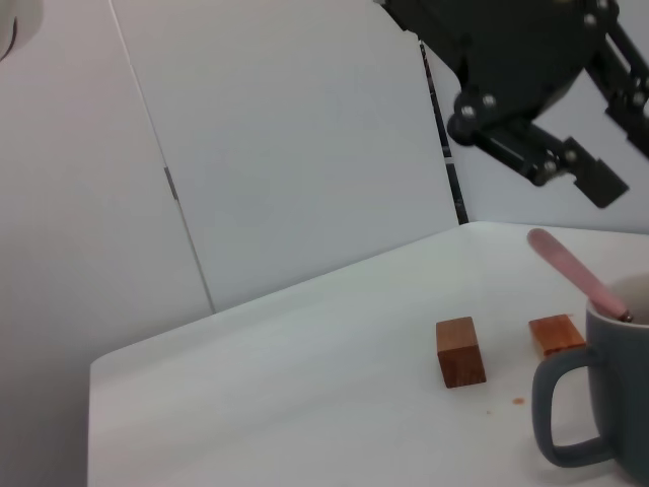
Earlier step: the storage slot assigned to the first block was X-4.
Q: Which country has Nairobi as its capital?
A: Nairobi is the capital of Kenya.
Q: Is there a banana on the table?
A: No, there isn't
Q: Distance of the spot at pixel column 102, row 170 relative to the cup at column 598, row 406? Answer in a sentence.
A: In the real scene, the cup at column 598, row 406 and the spot at pixel column 102, row 170 are separated by 0.666m, point to point.
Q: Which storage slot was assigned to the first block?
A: The first block was assigned to storage slot X-4.
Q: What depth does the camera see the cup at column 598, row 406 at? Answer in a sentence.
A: From the lens, the cup at column 598, row 406 is about 0.304m away.
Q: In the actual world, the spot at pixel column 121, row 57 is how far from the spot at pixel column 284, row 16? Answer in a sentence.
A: The estimated distance from the spot at pixel column 284, row 16 to the spot at pixel column 121, row 57 is 0.222m.
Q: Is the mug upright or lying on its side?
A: Upright
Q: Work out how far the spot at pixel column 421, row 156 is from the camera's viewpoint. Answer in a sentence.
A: The camera is separated from the spot at pixel column 421, row 156 by 0.943m.
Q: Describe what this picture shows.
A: A white table holds two reddish-brown blocks and a dark grey mug with a pink-handled utensil in it, with a black gripper above and pale panels behind.
